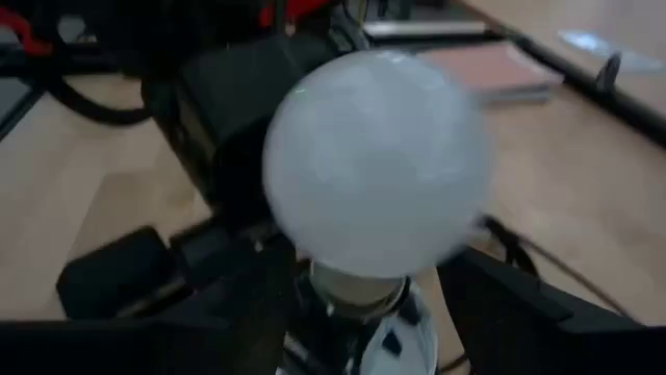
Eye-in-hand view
Prompt: Can I get the width of the white lightbulb?
Response: Close to 54 mm.

